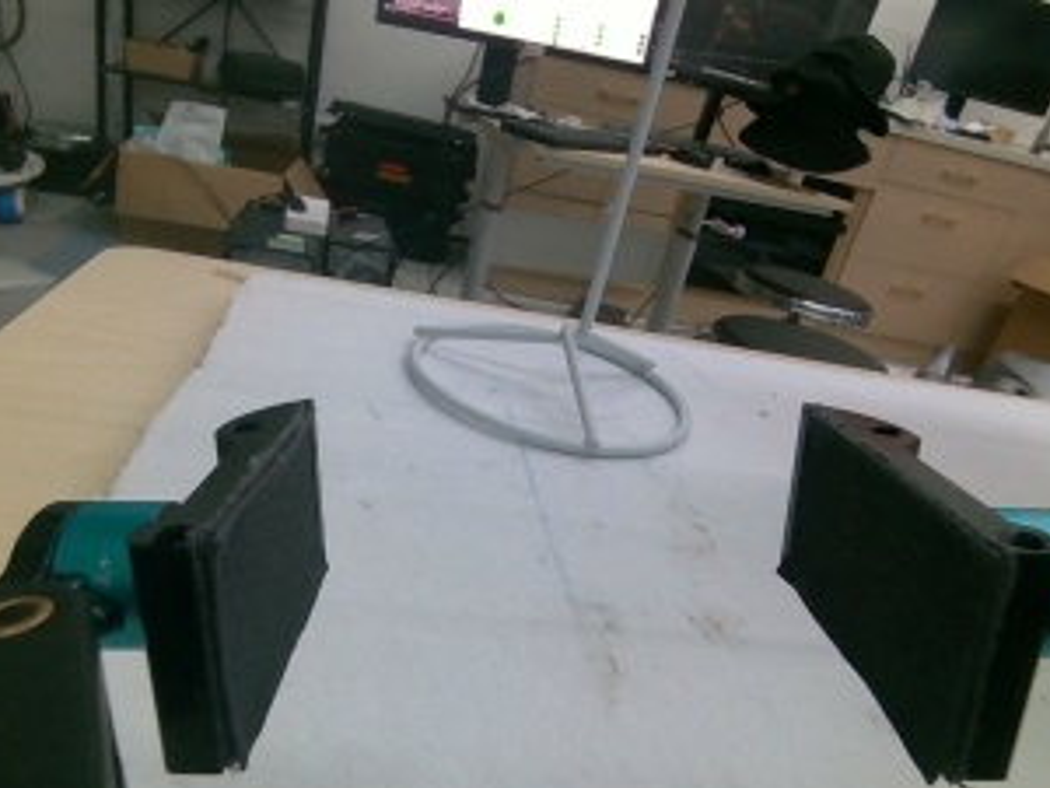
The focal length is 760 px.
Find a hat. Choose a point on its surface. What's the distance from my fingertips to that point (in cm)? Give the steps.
Where the fingertips would meet: at (548, 470), depth ≈ 11.4 cm
Hat: at (813, 113), depth ≈ 162.1 cm
Forward = object depth − fingertip depth = 162.1 − 11.4 = 150.7 cm
Right of the fingertips ≈ 69.8 cm
Down from the fingertips ≈ -66.5 cm
Distance = √(forward² + right² + down²) = √(150.7² + 69.8² + (-66.5)²) = 178.9 cm
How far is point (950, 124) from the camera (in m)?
2.887
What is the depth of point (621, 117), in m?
2.551
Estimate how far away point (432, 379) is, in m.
0.338
